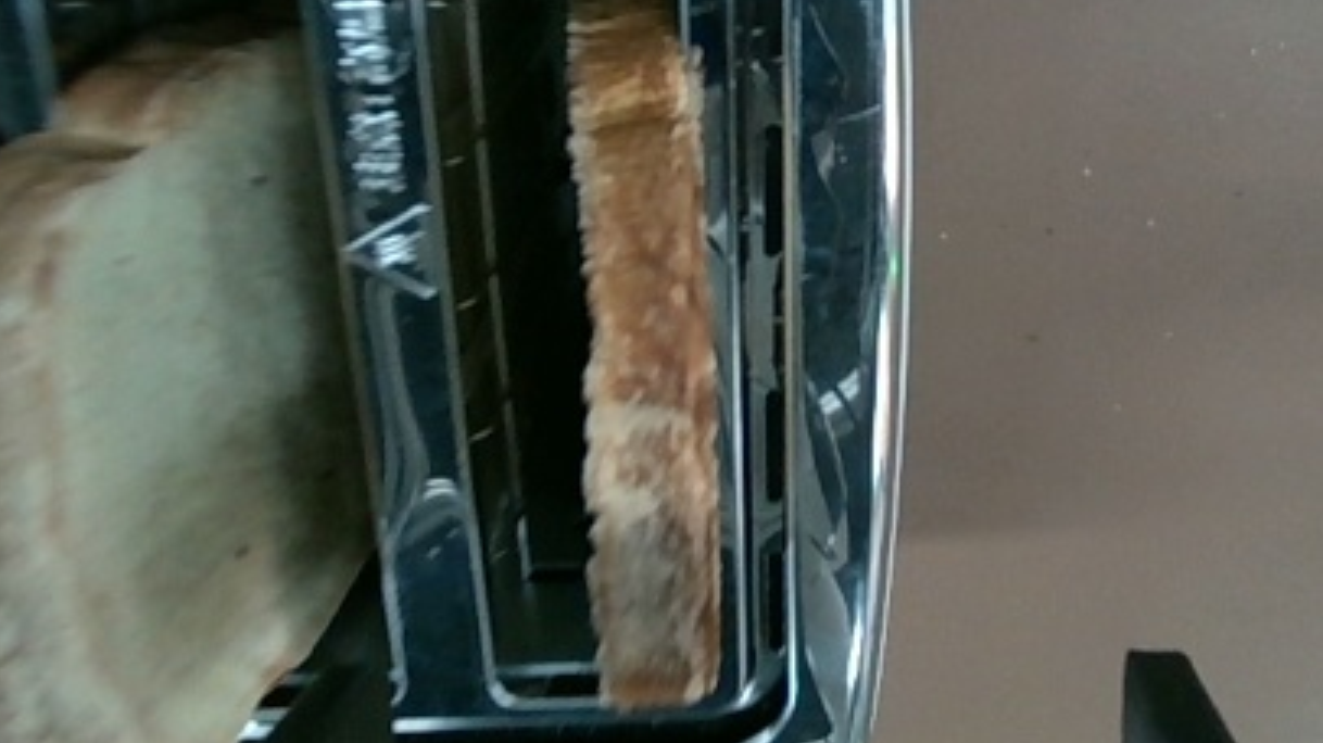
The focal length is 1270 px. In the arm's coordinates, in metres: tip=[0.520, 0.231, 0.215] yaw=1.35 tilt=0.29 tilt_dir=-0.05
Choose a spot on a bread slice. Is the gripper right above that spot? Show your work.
Bread slice: pixel (122, 444)
Spot straight below the gripper: (765, 501)
Error right in the picture ≈ -0.081 m
Error up in the picture ≈ 0.034 m
Picture right, in the arm's axes = (cos(yaw), sin(yaw)) = (cos(1.35), sin(1.35)) = (0.219, 0.976)
Picture up, in the arm's axes = (-sin(yaw), cos(yaw)) = (-0.976, 0.219)
Move = error right * picture right + error up * picture up = -0.081 * (0.219, 0.976) + 0.034 * (-0.976, 0.219) = (-0.051, -0.072) m
Target = tip + move = (0.520, 0.231) + (-0.051, -0.072) = (0.469, 0.159) m
Distance to move = sqrt((-0.051)^2 + (-0.072)^2) = 0.088 m
Lined up (within 0.02 m)? 0.088 >= 0.02, so no
